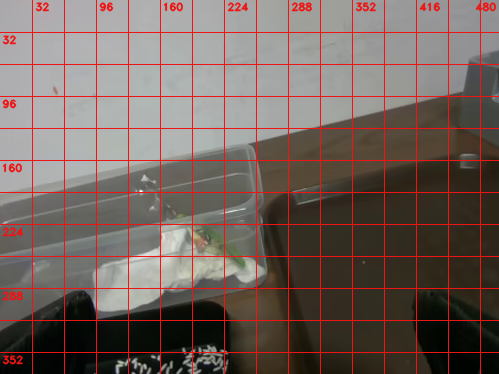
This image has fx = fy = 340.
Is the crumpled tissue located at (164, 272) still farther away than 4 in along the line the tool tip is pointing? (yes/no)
yes
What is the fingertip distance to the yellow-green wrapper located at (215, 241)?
about 8 in
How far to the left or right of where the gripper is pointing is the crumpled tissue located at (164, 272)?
left by 3 in
